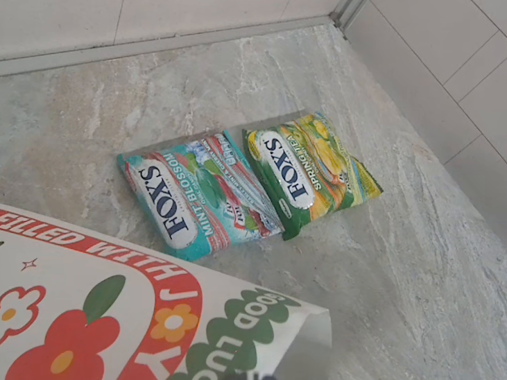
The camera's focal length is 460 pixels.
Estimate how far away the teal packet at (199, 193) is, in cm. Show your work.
Real span ≈ 12.8 cm
Edge pixels: (172, 143), (229, 246)
Span in the image = √((229 − 172)² + (246 − 143)²) = 118 px
Depth = focal length × real span / span in the image = 460 × 12.8 / 118 = 49.9 cm
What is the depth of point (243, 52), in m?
0.698
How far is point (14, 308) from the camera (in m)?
0.190
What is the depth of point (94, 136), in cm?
50.9
